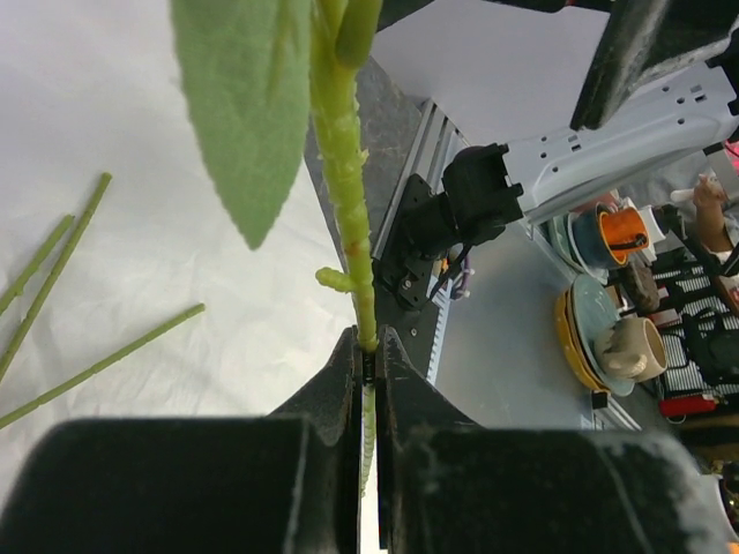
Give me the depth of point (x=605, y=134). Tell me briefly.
From the viewpoint of this photo, point (x=605, y=134) is 41.0 cm away.

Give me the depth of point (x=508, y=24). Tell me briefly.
From the viewpoint of this photo, point (x=508, y=24) is 64.4 cm away.

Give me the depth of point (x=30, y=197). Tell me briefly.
From the viewpoint of this photo, point (x=30, y=197) is 28.3 cm away.

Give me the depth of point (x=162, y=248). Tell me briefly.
From the viewpoint of this photo, point (x=162, y=248) is 33.4 cm away.

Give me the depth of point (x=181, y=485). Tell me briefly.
From the viewpoint of this photo, point (x=181, y=485) is 3.1 cm away.

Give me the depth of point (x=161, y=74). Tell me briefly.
From the viewpoint of this photo, point (x=161, y=74) is 38.8 cm away.

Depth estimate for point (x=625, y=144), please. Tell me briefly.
The depth of point (x=625, y=144) is 40.2 cm.

